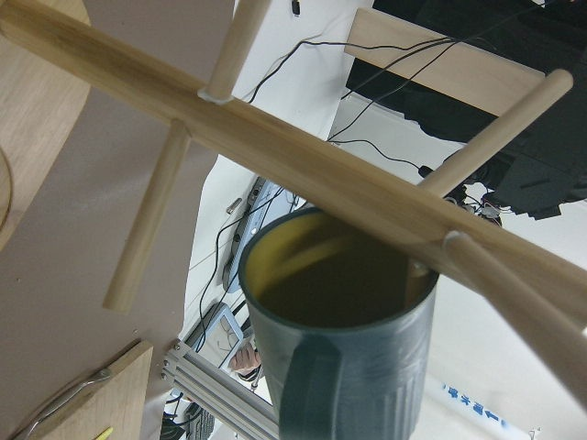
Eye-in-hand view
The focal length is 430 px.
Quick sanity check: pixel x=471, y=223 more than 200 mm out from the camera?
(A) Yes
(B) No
(B)
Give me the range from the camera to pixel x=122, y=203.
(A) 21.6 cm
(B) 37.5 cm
(B)
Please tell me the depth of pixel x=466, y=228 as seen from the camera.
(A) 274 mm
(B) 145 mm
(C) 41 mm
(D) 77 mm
(B)
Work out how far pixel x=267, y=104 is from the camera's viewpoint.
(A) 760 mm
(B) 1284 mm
(A)
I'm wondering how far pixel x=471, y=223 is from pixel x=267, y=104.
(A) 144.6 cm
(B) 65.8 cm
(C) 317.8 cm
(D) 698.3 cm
(B)
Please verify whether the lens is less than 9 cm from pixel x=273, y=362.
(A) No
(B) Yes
(A)
